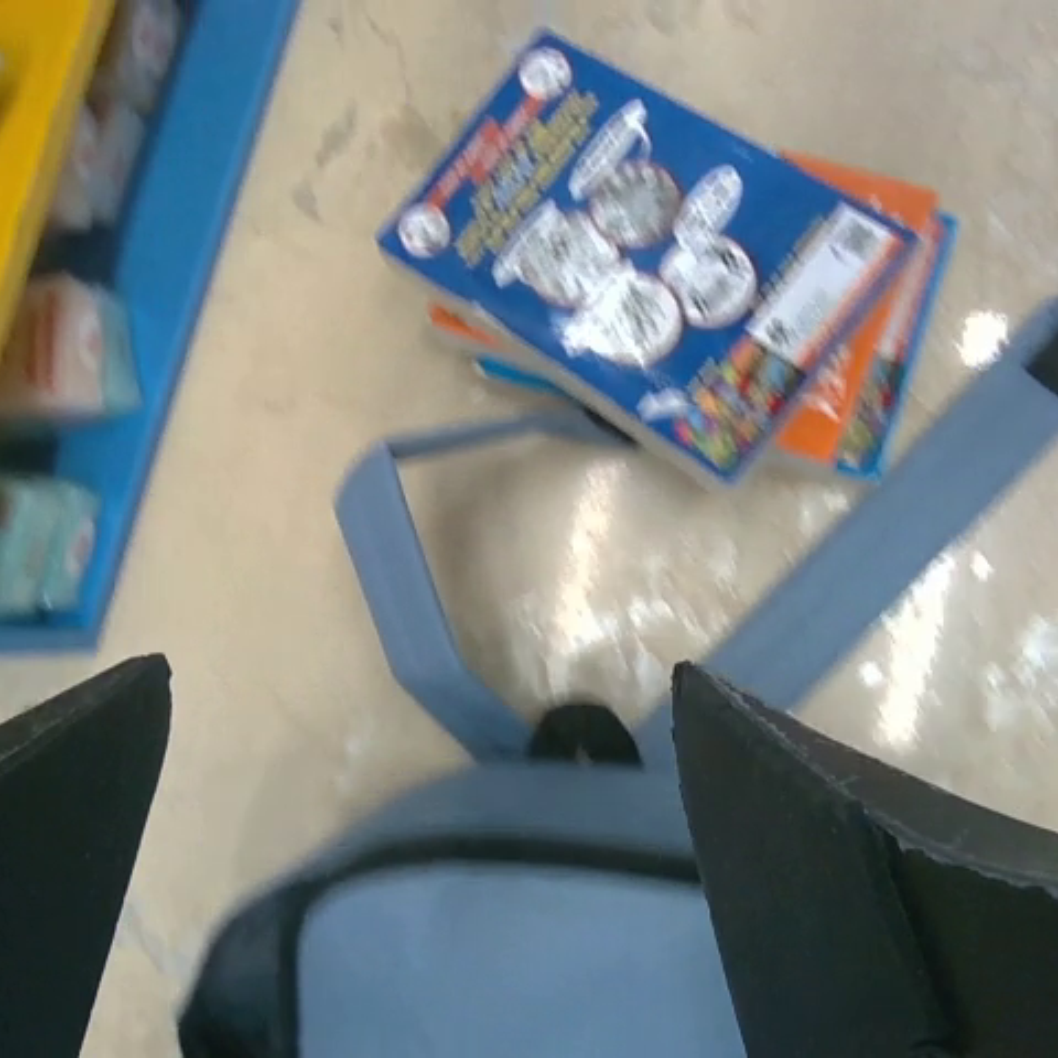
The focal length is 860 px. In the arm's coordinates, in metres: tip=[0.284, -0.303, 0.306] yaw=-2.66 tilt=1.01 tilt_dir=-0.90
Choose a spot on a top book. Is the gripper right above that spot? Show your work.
Top book: pixel (666, 270)
Spot straight below the gripper: (604, 663)
Error right in the picture ≈ 0.039 m
Error up in the picture ≈ 0.167 m
Picture right, in the arm's axes = (cos(yaw), sin(yaw)) = (cos(-2.66), sin(-2.66)) = (-0.886, -0.463)
Picture up, in the arm's axes = (-sin(yaw), cos(yaw)) = (0.463, -0.886)
Move = error right × picture right + error up × picture up = 0.039 × (-0.886, -0.463) + 0.167 × (0.463, -0.886) = (0.043, -0.166) m
Target = tip + move = (0.284, -0.303) + (0.043, -0.166) = (0.327, -0.469) m
Distance to move = √(0.043² + (-0.166)²) = 0.171 m
Lined up (within 0.02 m)? 0.171 ≥ 0.02, so no
